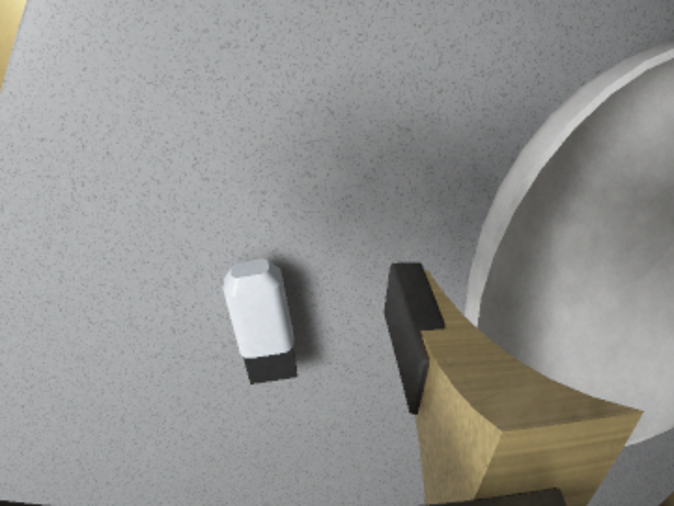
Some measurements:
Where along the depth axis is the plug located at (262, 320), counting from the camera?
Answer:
243 millimetres
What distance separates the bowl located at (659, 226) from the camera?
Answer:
268 millimetres
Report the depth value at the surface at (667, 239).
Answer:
273 millimetres
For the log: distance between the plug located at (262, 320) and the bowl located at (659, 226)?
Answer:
199 millimetres
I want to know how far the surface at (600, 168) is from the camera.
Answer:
246 millimetres
